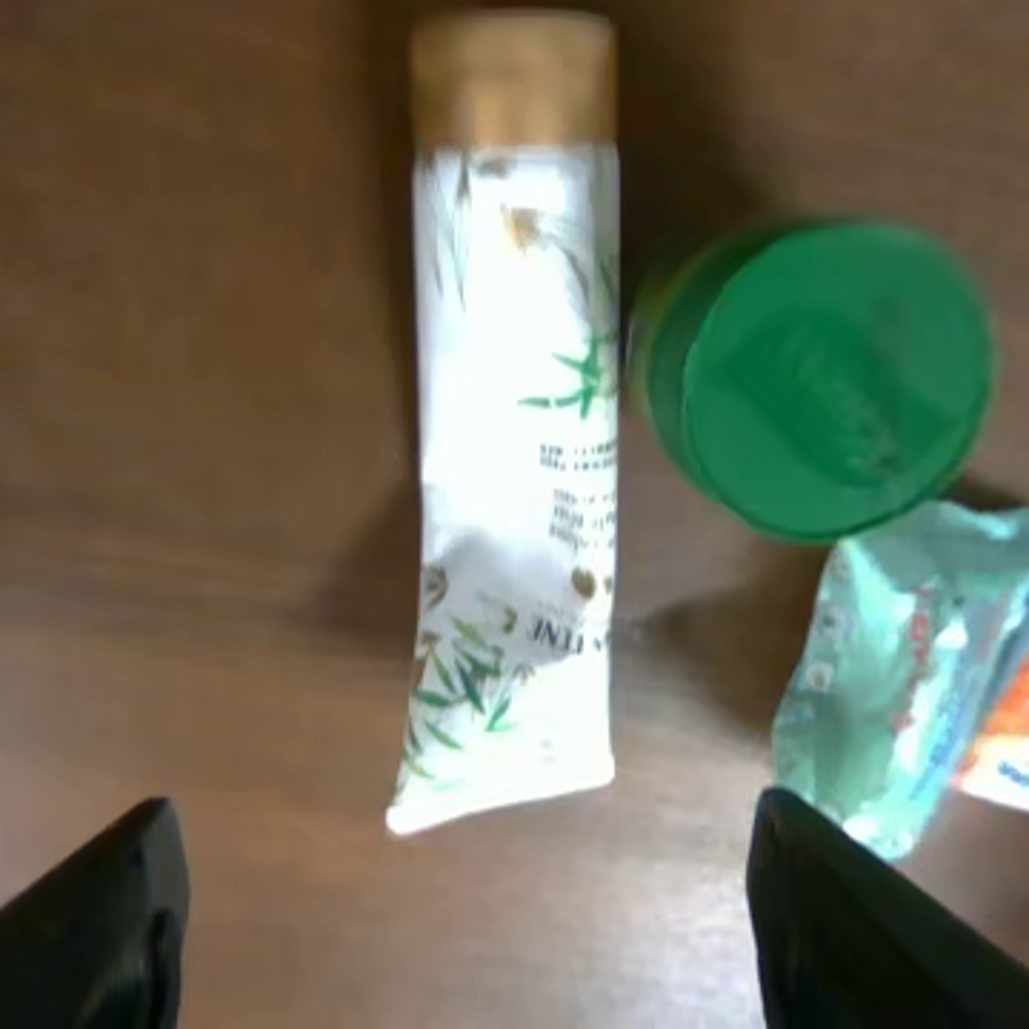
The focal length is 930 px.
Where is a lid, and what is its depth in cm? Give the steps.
Position in the image: (836, 384)
Edge pixels: (753, 524), (925, 237)
Size in pixels = sqrt((925 - 753)^2 + (524 - 237)^2) = 335 px
True size: about 6.5 cm
Depth = focal length * true size / size in pixels = 930 * 6.5 / 335 = 18.0 cm
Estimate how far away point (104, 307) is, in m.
0.25
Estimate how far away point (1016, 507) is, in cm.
29.2
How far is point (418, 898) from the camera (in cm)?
32.3
